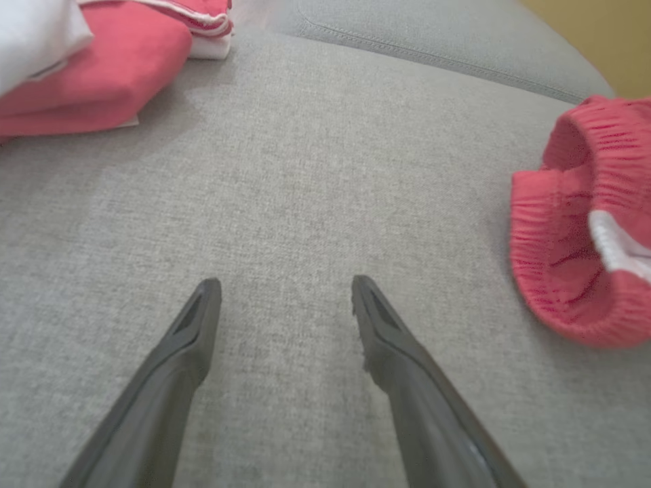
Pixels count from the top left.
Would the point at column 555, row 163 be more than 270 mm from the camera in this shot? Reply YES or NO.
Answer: NO
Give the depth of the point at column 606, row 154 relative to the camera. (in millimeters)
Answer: Its depth is about 122 mm.
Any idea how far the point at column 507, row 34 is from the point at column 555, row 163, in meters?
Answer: About 0.47 m, straight-line.
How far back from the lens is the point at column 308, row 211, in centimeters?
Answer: It's 14 cm away.
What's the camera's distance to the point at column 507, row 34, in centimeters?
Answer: Close to 53 cm.
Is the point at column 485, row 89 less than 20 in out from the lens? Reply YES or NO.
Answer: YES
